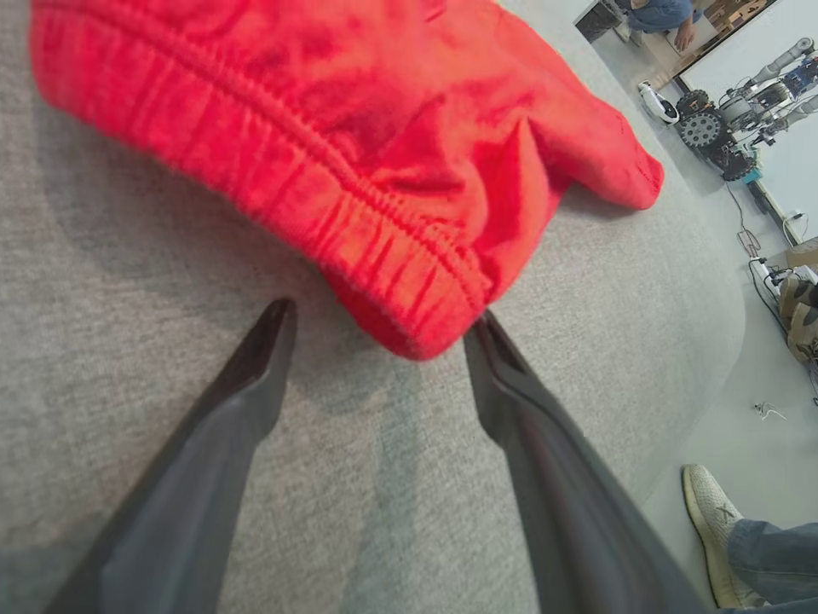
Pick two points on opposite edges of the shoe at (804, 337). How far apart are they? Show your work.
True size ~ 23.0 cm
Opposite edges: (799, 362), (812, 307)
Size in the image = sqrt((812 - 799)**2 + (362 - 307)**2) = 57 px
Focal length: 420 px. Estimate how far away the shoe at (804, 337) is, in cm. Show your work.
Depth = focal length * true size / size in the image = 420 * 23.0 / 57 = 169.5 cm
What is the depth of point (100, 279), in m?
0.08
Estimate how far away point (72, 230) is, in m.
0.08
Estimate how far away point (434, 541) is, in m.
0.10
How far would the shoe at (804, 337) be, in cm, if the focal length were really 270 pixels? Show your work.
Depth = focal length * true size / size in the image = 270 * 23.0 / 57 = 108.9 cm
